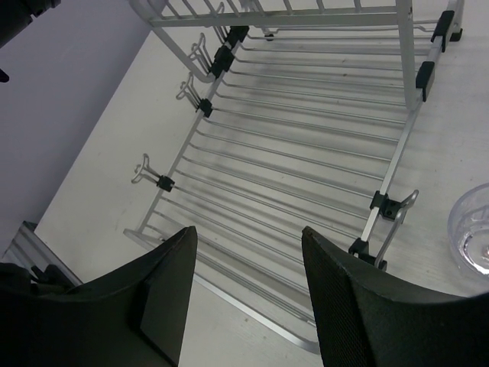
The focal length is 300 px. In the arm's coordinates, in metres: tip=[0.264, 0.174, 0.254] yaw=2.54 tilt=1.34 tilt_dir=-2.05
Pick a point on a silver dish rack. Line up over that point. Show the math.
Silver dish rack: at (308, 108)
Where the gripper would land: (348, 282)
Offset right in the image ≈ -0.025 m
Offset up in the image ≈ 0.250 m
Image right, in the arm's axes = (cos(yaw), sin(yaw)) = (cos(2.54), sin(2.54)) = (-0.824, 0.566)
Image up, in the arm's axes = (-sin(yaw), cos(yaw)) = (-0.566, -0.824)
Move = offset right × image right + offset up × image up = -0.025 × (-0.824, 0.566) + 0.250 × (-0.566, -0.824) = (-0.121, -0.220) m
Goal = tip + move = (0.264, 0.174) + (-0.121, -0.220) = (0.143, -0.046) m
Distance to move = √((-0.121)² + (-0.220)²) = 0.251 m
Lined up before moving (within 0.02 m)? 0.251 ≥ 0.02, so no
